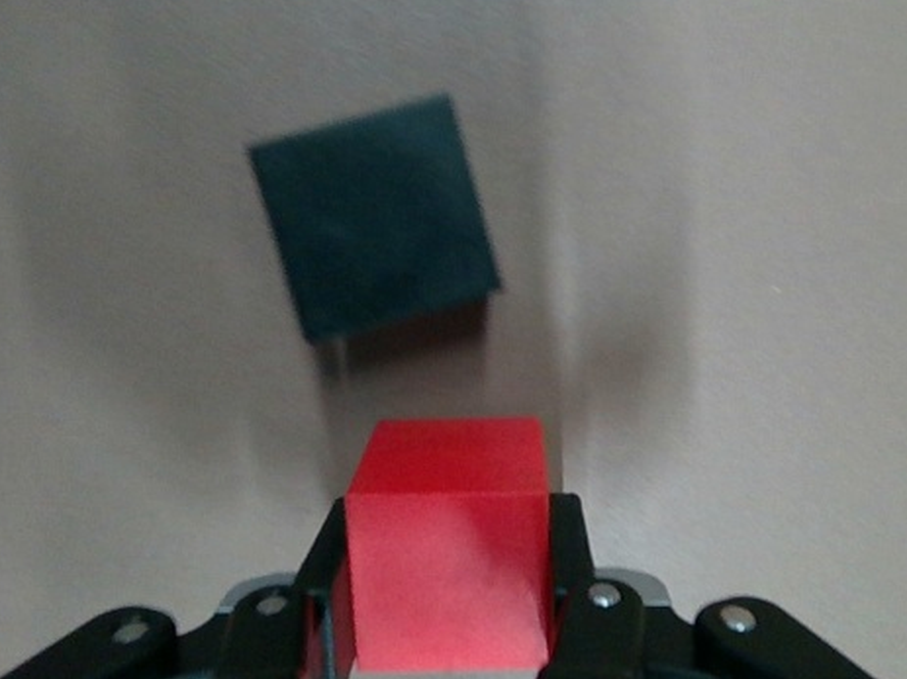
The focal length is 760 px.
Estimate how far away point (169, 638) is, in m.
0.109
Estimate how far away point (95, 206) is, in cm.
15.6
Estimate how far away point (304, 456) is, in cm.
16.3
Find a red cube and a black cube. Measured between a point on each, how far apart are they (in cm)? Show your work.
Red cube: at (451, 541), depth ≈ 13.0 cm
Black cube: at (375, 214), depth ≈ 11.4 cm
Offset across the image ≈ 5.6 cm
Depth offset = 13.0 − 11.4 = 1.6 cm
Straight-line distance = √(offset across the image² + depth offset²) = √(5.6² + 1.6²) = 5.8 cm
